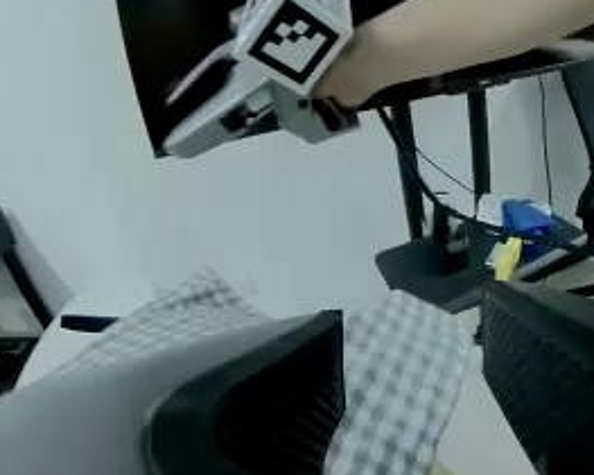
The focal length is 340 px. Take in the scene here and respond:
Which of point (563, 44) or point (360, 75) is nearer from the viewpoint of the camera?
point (360, 75)

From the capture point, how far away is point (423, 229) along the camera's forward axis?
83.6cm

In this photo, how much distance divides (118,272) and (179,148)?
1.056 meters

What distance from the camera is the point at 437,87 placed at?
0.536 meters

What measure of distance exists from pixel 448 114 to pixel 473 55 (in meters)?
0.825

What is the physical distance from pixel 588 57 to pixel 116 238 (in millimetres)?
1438

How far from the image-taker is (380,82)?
26.4 centimetres

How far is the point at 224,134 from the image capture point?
295mm

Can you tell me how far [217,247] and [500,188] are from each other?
1.010 m

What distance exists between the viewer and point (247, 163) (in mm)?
1031

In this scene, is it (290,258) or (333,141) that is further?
(290,258)

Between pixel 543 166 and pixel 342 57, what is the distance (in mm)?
1213

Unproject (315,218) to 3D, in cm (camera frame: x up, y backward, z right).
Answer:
(6.0, -112.2, 5.6)

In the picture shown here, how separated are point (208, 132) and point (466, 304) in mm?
576

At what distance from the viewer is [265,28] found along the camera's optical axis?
0.206 meters

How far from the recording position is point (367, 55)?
9.59 inches

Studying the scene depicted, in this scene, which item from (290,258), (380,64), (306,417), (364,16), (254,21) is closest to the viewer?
(306,417)

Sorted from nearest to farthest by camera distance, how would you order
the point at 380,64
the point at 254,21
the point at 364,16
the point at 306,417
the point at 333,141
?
1. the point at 306,417
2. the point at 254,21
3. the point at 380,64
4. the point at 364,16
5. the point at 333,141

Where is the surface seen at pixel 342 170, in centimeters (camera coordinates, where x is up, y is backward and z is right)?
(20.2, -104.6, 13.4)

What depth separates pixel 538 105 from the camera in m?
0.942

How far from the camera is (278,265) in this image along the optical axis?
1.208 meters

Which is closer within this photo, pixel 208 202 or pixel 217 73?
pixel 217 73

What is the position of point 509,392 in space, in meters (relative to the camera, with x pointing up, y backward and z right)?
(-0.045, -0.082, 0.052)
